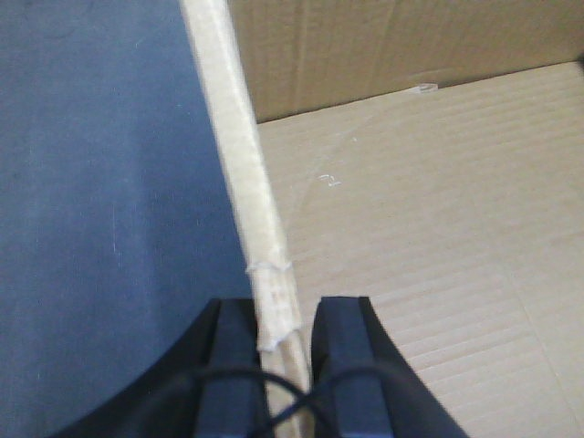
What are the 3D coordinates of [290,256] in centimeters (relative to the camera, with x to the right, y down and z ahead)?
(0.6, 3.6, 28.0)

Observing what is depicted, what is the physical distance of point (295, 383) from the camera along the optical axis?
88 mm

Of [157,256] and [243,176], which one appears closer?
[243,176]

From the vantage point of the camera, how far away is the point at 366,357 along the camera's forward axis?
85mm

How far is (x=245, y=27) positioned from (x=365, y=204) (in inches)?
5.34

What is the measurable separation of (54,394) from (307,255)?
0.918 ft

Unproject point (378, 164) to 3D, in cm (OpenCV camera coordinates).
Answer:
(6.8, -2.4, 31.6)

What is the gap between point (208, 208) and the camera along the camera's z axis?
392 mm

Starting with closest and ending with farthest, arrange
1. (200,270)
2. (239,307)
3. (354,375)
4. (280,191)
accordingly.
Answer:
1. (354,375)
2. (239,307)
3. (280,191)
4. (200,270)

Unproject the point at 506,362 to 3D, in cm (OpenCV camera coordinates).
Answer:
(13.1, 9.5, 26.6)

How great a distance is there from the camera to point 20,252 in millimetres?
459

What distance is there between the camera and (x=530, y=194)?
315mm

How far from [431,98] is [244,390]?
308mm

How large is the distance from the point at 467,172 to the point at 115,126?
393 millimetres

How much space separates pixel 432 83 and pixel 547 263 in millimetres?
153

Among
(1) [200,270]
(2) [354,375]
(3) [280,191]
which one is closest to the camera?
(2) [354,375]

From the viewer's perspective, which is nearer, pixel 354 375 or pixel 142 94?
pixel 354 375

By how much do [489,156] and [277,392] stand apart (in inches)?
11.21

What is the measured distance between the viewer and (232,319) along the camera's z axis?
98 mm

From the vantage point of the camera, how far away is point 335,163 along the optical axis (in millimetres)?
317

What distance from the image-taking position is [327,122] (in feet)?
1.090

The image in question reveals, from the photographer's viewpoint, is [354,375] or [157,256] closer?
[354,375]

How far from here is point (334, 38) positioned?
0.931ft
